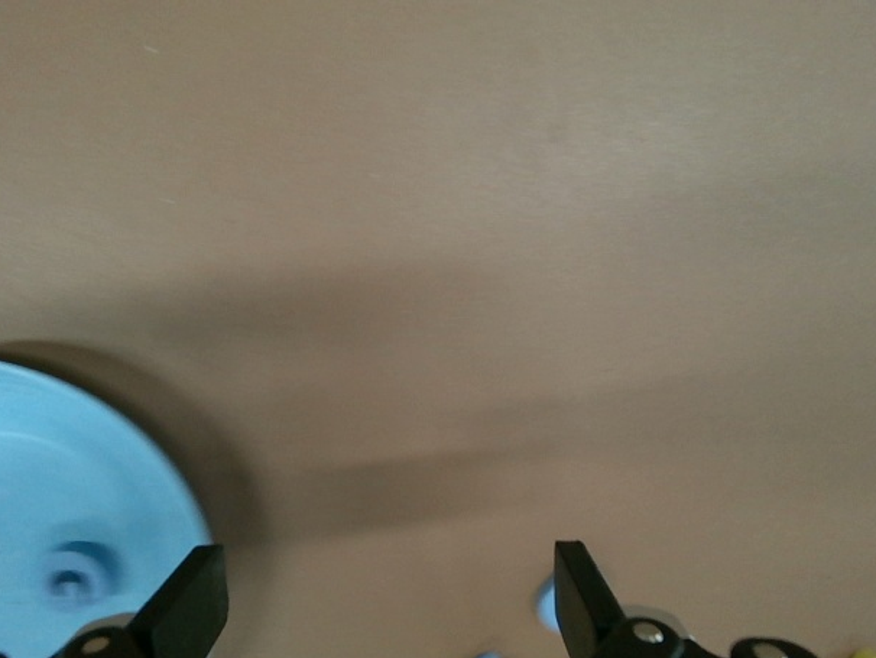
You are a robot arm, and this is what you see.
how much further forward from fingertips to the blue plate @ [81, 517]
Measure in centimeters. Approximately 8.3 cm
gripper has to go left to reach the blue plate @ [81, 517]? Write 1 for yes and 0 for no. 1
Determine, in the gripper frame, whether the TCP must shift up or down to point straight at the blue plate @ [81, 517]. Down
